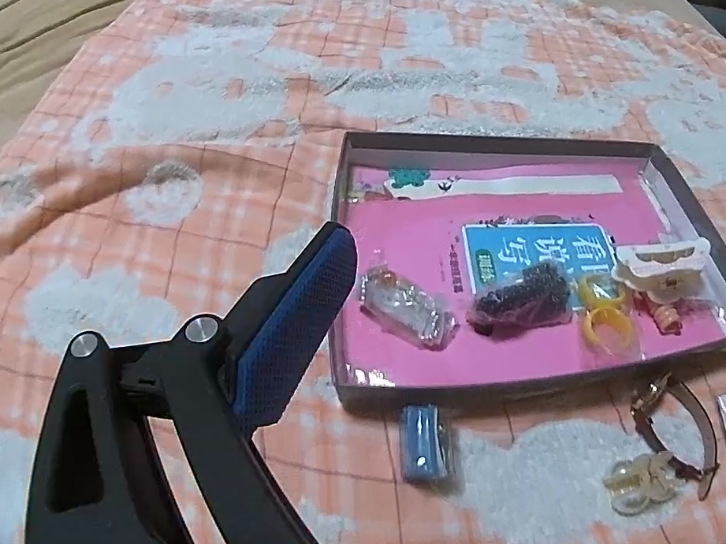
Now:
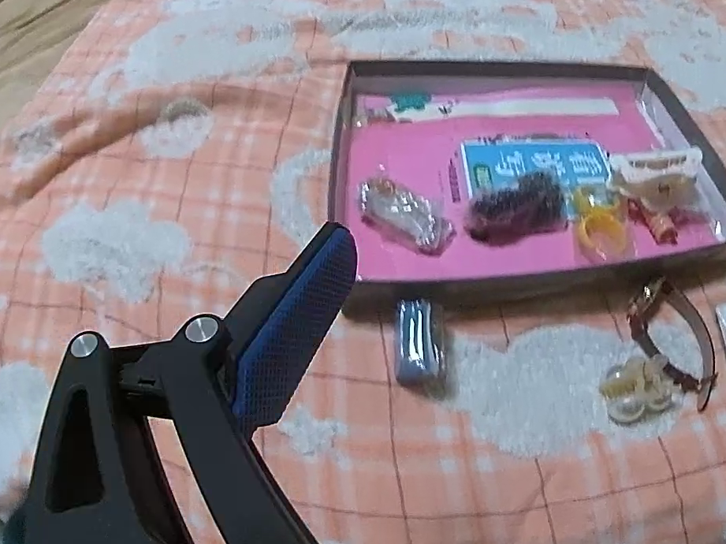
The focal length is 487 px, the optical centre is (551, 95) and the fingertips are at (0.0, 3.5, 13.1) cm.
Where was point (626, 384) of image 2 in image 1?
[632, 479]
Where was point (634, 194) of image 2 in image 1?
[640, 287]
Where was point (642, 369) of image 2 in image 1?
[648, 466]
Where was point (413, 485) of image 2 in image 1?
out of view
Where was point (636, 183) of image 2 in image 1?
[643, 277]
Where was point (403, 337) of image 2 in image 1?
[409, 439]
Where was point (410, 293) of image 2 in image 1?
[415, 398]
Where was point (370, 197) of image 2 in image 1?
[370, 289]
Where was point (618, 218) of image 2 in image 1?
[623, 311]
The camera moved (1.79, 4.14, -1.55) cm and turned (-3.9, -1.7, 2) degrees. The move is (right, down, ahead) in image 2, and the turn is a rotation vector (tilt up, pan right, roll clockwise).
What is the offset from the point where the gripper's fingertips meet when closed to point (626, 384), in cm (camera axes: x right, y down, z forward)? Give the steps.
Match in image 1: (632, 479)
Lens distortion: too large to triangulate
Estimated depth: about 24.8 cm
Right of the camera: about 4.4 cm
Down from the camera: about 17.1 cm
Offset = (right, down, depth) - fingertips = (4.4, 17.1, 24.8) - (0.0, 3.5, 13.1) = (4.4, 13.6, 11.7) cm
If I closed now, would that point be between the fingertips? no
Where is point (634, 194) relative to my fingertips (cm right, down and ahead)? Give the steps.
Match in image 1: (640, 287)
Lens distortion: too large to triangulate
Estimated depth: about 35.6 cm
Right of the camera: about 6.2 cm
Down from the camera: about 7.4 cm
Offset = (right, down, depth) - fingertips = (6.2, 7.4, 35.6) - (0.0, 3.5, 13.1) = (6.2, 3.9, 22.5) cm
If I closed now, would that point be between the fingertips? no
